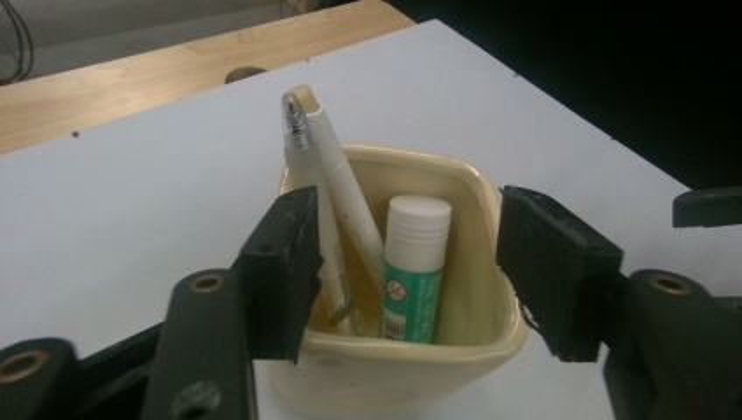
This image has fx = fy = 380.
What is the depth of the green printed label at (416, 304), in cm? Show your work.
True size ≈ 2.1 cm
Edge pixels: (384, 301), (435, 307)
Size in pixels = √((435 - 384)² + (307 - 301)²) = 51 px
Depth = focal length · true size / size in pixels = 380 · 2.1 / 51 = 15.6 cm
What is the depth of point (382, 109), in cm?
34.2
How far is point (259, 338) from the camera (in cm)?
7.5
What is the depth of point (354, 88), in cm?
35.4
